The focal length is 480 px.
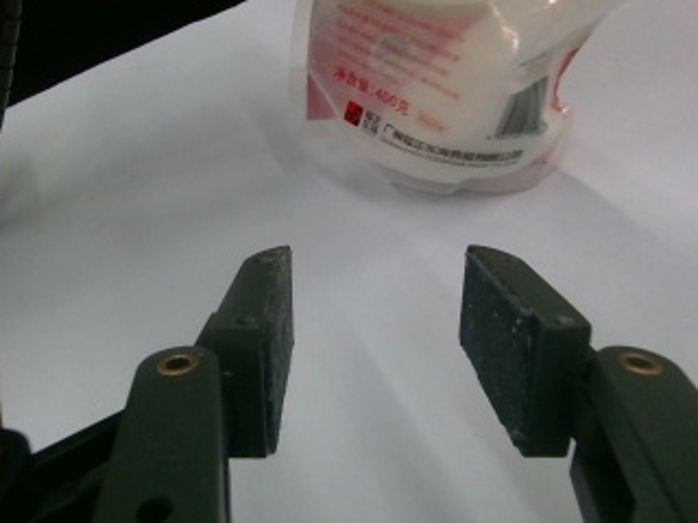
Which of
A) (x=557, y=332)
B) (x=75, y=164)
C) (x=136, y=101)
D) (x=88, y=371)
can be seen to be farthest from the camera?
(x=136, y=101)

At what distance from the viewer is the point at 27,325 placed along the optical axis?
0.222 m

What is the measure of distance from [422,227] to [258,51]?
0.199 meters

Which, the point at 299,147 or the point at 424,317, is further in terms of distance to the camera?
the point at 299,147

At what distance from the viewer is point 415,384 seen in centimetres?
17.2

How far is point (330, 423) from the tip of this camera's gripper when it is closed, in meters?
0.078

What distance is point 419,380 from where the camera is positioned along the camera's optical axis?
0.565 feet

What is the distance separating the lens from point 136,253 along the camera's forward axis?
0.237m

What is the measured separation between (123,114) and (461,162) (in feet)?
0.790

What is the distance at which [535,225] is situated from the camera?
20.3cm

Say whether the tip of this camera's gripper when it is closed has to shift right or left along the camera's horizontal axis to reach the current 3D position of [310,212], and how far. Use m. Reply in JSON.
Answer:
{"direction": "left", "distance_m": 0.026}

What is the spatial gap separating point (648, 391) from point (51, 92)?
16.31 inches

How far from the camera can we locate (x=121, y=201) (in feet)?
0.858

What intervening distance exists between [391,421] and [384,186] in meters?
0.114

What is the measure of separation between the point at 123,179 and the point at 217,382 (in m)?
0.245

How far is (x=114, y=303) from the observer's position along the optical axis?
22.0 cm

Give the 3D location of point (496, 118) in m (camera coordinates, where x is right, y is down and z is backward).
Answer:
(0.054, -0.053, -0.175)

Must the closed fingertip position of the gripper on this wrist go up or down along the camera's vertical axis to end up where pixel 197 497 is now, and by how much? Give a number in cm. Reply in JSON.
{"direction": "down", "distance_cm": 1.7}

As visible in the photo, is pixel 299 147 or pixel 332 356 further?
pixel 299 147

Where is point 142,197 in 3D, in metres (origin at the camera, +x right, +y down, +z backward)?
(-0.114, -0.036, -0.260)

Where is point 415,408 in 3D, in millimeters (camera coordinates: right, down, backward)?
(23, 52, -167)

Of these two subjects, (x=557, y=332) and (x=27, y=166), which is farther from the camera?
(x=27, y=166)

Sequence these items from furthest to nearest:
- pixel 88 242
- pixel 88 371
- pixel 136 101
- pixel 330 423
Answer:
pixel 136 101 → pixel 88 242 → pixel 88 371 → pixel 330 423

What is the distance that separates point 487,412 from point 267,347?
0.363 ft

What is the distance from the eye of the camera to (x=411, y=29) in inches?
6.25

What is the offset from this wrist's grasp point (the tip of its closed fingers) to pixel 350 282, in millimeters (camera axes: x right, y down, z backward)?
(-7, 2, -91)

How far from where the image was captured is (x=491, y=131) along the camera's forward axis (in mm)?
177
